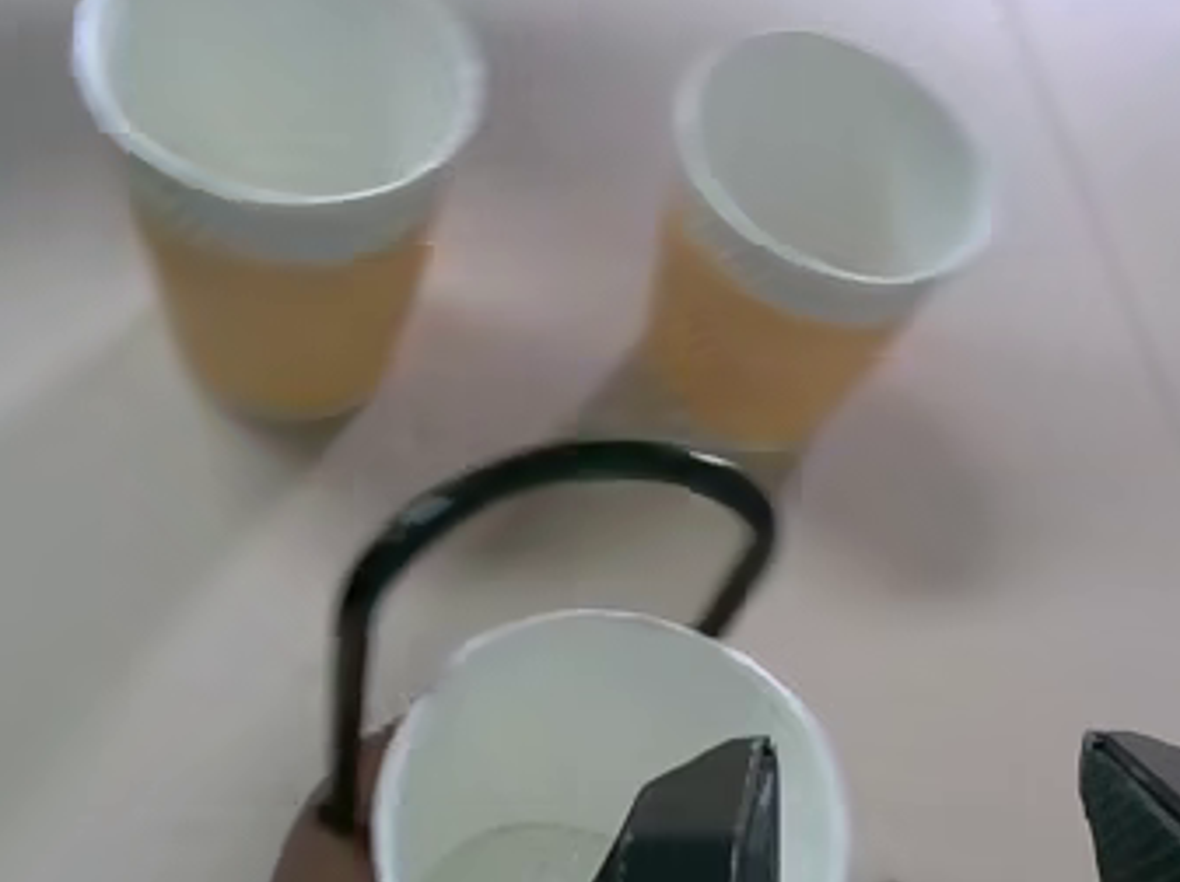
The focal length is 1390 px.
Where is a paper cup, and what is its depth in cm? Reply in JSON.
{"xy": [285, 85], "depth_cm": 30.5}
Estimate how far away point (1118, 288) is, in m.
0.44
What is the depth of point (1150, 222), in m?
0.46
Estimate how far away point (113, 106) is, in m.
0.26
